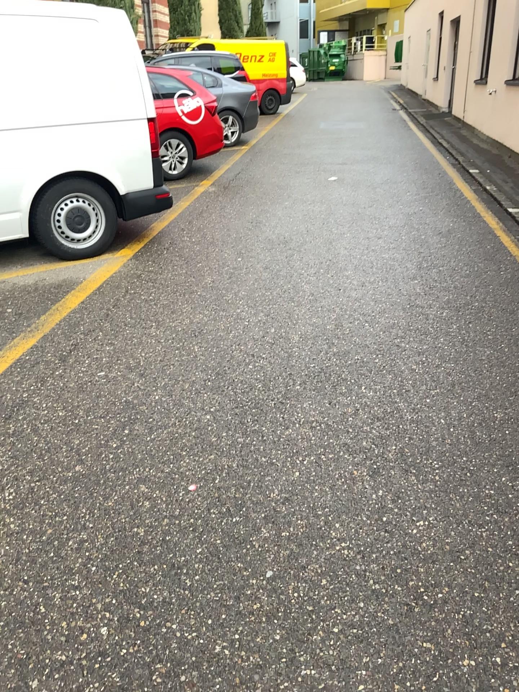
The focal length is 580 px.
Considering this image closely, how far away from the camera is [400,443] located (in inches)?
99.1

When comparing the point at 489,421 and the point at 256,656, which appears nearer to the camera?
the point at 256,656

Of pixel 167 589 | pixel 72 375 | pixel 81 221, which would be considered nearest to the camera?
pixel 167 589

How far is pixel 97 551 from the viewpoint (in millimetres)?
1958

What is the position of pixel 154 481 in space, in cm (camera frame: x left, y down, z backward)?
(42, 57, -230)

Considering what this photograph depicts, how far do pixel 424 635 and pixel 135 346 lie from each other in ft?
7.39

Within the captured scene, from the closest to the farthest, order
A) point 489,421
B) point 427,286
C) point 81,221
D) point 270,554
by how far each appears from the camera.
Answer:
point 270,554, point 489,421, point 427,286, point 81,221

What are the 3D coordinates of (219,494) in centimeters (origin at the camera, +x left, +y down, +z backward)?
(15, 61, -223)

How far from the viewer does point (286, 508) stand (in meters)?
2.15

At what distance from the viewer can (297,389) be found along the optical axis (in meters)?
2.94

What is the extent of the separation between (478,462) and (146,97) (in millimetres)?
3917

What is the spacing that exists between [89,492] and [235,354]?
1.29 meters

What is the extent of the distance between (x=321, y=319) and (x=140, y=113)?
2424 millimetres

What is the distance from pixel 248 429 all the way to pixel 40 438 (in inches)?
36.6

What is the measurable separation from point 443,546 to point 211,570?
2.61 feet

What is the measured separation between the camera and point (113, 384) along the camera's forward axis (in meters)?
2.99

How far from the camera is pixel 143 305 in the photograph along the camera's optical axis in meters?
3.95

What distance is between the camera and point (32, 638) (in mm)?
1673

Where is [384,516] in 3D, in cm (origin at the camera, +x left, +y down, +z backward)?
(-46, 65, -211)

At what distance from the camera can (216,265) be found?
4.64 m

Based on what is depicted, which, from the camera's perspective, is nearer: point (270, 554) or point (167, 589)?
point (167, 589)

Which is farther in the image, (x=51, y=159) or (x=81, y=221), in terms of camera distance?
(x=81, y=221)

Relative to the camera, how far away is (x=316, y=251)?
488cm
